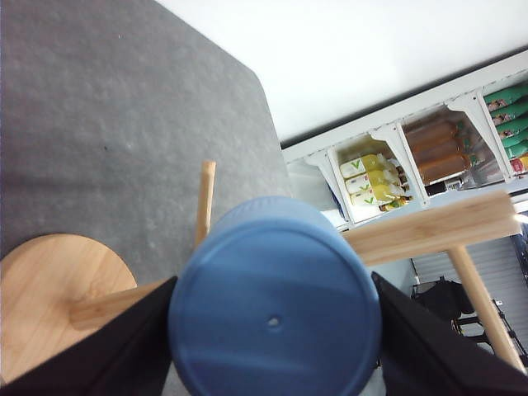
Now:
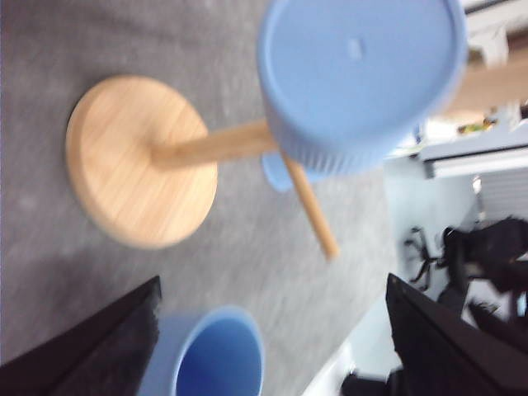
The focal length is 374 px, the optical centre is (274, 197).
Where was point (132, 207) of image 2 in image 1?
hidden
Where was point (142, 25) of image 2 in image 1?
[61, 181]
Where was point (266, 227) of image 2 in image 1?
hidden
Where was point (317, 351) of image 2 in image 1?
out of view
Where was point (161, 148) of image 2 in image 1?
[80, 304]
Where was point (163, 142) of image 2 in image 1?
[83, 296]
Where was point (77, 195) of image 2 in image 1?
out of view
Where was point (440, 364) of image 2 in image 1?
on the gripper
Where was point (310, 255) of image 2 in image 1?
hidden
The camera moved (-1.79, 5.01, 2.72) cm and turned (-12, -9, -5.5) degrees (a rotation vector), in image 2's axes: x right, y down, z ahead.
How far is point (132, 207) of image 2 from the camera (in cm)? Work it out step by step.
In image 1: hidden, so can't triangulate
Depth ≈ 30.4 cm
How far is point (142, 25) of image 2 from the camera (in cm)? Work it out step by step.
In image 1: (61, 181)
Lens distortion: small
Without the rotation = (61, 181) rotated by (12, 9, 5.5) degrees = (133, 88)
Shift in y = 88 - 25 = 63 px
Pixels from centre = 88 - 197 = -109 px
Depth = (focal length · move down - pixels from centre · move ahead) / shift = (374 · 5.01 - (-109) · 2.72) / 63 = (1873.74 - (-296.48)) / 63 = 2170.22 / 63 = 34.4 cm
